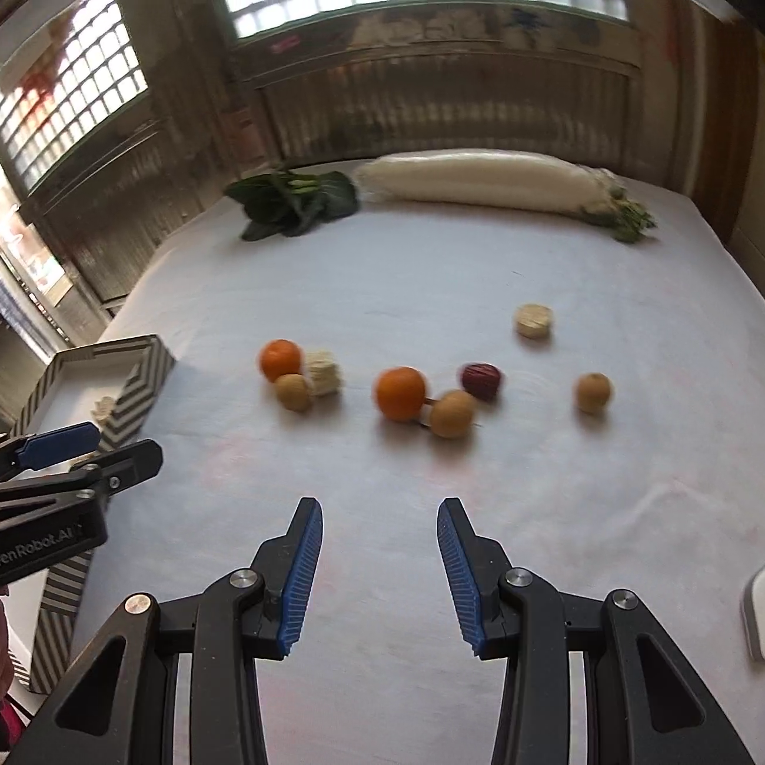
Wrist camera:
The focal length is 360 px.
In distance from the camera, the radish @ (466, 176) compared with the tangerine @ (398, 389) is farther.
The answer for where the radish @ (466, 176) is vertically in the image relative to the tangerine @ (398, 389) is up.
